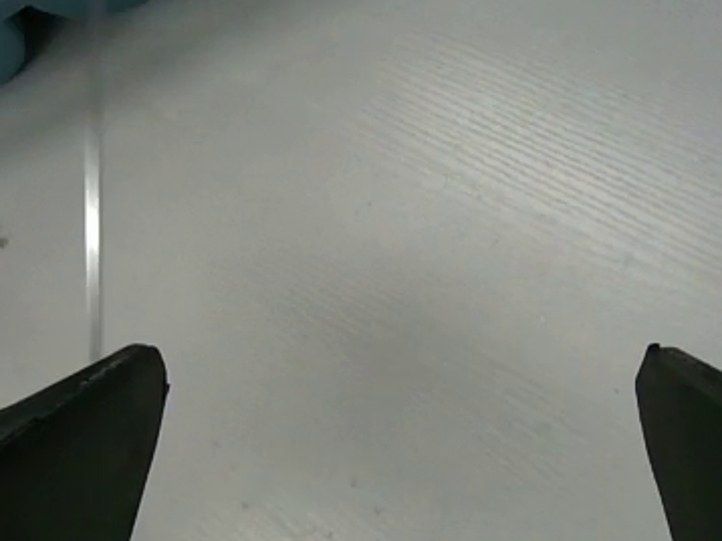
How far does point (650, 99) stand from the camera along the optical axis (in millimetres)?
359

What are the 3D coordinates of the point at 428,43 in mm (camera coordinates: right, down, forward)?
(36, -120, 416)

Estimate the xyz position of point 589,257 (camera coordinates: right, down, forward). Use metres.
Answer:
(0.103, -0.006, 0.353)

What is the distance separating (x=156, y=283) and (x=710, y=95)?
30.3cm

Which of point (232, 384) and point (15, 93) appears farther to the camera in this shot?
point (15, 93)

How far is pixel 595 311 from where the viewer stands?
1.137 feet

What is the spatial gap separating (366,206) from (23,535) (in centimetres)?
31.8

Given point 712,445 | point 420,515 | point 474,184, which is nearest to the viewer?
point 712,445

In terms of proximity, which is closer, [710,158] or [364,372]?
[710,158]

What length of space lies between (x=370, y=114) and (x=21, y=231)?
24.2cm

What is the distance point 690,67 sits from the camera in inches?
13.96

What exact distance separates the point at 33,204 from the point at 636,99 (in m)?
0.366

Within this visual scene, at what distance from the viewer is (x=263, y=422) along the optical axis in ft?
1.319

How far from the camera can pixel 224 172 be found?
45.1cm

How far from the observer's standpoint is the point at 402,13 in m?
0.427

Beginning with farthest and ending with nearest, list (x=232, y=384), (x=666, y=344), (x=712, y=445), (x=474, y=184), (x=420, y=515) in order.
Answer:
1. (x=232, y=384)
2. (x=474, y=184)
3. (x=420, y=515)
4. (x=666, y=344)
5. (x=712, y=445)

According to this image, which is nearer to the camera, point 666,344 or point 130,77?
point 666,344

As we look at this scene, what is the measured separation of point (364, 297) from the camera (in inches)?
15.57

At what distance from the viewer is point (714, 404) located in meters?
0.110

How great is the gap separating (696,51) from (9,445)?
1.136 feet

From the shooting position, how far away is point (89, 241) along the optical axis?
0.481 m

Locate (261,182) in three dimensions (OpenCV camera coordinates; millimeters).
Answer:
(-54, -48, 439)
